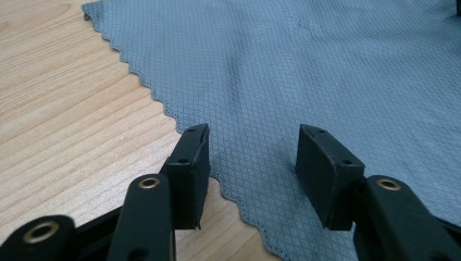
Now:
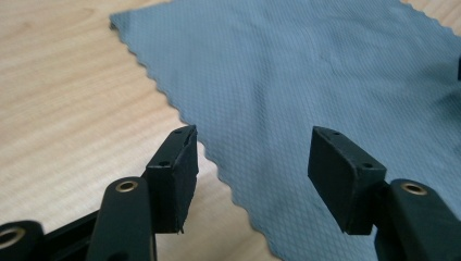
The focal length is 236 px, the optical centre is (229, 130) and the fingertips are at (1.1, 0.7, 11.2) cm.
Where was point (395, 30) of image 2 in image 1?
out of view
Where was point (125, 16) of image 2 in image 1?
[99, 6]
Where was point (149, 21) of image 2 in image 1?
[123, 8]
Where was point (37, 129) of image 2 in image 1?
[11, 120]
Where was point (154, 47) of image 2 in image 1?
[128, 32]
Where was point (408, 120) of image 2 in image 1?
[396, 78]
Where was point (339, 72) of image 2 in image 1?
[319, 37]
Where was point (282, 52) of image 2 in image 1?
[258, 24]
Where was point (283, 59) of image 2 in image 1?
[259, 30]
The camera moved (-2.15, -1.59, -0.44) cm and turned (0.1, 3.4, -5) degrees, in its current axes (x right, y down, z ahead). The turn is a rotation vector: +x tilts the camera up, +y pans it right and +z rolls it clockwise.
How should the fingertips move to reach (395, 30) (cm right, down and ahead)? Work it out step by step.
Same point in image 1: out of view, so can't triangulate
Estimated depth ~ 19.8 cm
Right of the camera ~ 14.1 cm
Down from the camera ~ -8.4 cm
From the fingertips = (right, down, depth) - fingertips = (14.1, -8.4, 19.8) - (1.1, 0.7, 11.2) = (13.0, -9.1, 8.6) cm
Would the fingertips close on that exact spot? no
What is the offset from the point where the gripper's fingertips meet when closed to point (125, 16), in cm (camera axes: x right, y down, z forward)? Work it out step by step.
Same point in image 1: (99, 6)
Lens distortion: small
With the camera's turn undone = (99, 6) rotated by (-0.1, -3.4, 5) degrees = (92, -10)
Shift in x = 92 - 125 = -33 px
Pixels from centre = 92 - 229 = -137 px
Depth = (focal length * move right - pixels from centre * move ahead) / shift = (236 * (-2.15) - (-137) * (-0.44)) / (-33) = (-507.4 - 60.28) / (-33) = -567.68 / (-33) = 17.2 cm
Right of the camera = (x - centre x) * depth / focal length = (125 - 229) * 17.2 / 236 = -7.6 cm
Down from the camera = (y - centre y) * depth / focal length = (16 - 130) * 17.2 / 236 = -8.3 cm
From the fingertips = (right, down, depth) - fingertips = (-7.6, -8.3, 17.2) - (1.1, 0.7, 11.2) = (-8.7, -9.0, 6.0) cm
Would the fingertips close on that exact spot? no
